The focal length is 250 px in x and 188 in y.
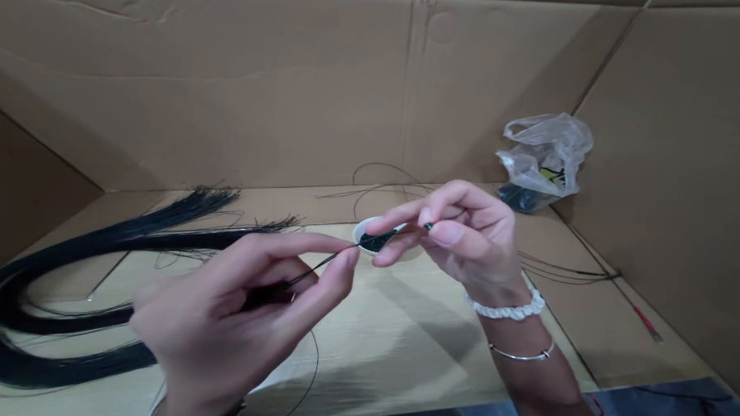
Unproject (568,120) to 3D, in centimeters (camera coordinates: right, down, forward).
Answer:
(36.7, -21.3, 44.8)

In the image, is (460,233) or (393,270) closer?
(460,233)

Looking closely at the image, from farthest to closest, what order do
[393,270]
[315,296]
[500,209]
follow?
[393,270] > [500,209] > [315,296]

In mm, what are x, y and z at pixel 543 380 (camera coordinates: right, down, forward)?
(168, 221, 216)

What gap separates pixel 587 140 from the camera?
460 mm

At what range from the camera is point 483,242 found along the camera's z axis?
4.73 inches

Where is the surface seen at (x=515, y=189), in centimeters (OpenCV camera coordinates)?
(35.2, -5.7, 58.5)

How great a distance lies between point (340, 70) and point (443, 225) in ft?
1.630

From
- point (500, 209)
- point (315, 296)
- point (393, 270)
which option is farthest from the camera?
point (393, 270)

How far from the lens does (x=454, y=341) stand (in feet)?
1.116

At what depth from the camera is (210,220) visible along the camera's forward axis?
1.845ft

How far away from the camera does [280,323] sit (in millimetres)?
109

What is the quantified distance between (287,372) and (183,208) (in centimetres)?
49.5

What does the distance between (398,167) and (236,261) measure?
584mm

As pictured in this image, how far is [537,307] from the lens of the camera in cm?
18.2

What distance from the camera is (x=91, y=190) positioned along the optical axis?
0.687m

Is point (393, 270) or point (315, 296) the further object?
point (393, 270)

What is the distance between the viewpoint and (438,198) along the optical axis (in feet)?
0.434

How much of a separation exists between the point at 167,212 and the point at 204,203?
72mm

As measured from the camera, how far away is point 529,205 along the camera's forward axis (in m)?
0.542

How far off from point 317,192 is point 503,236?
1.801ft

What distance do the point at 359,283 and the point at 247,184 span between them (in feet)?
1.380
